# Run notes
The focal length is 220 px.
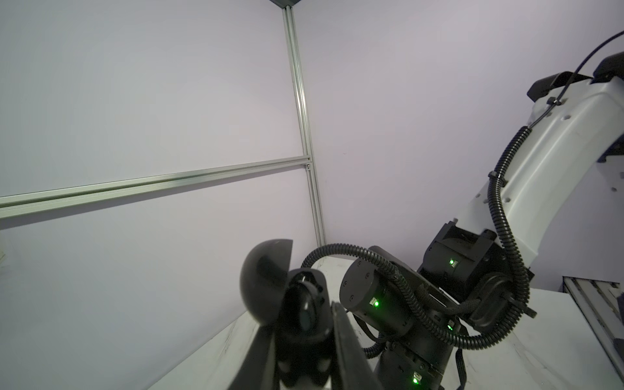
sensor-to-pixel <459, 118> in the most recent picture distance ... 62.5 centimeters
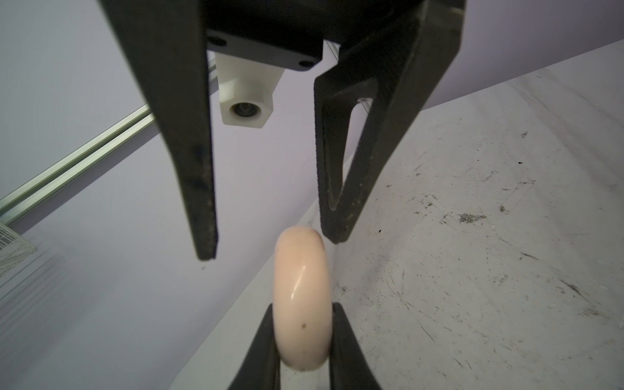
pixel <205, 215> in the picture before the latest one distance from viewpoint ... 58.3 centimeters
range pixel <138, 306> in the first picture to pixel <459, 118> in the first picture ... 91.3 centimeters
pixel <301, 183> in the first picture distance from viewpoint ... 91.4 centimeters
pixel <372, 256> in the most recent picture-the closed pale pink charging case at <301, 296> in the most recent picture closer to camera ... the closed pale pink charging case at <301, 296> in the most recent picture
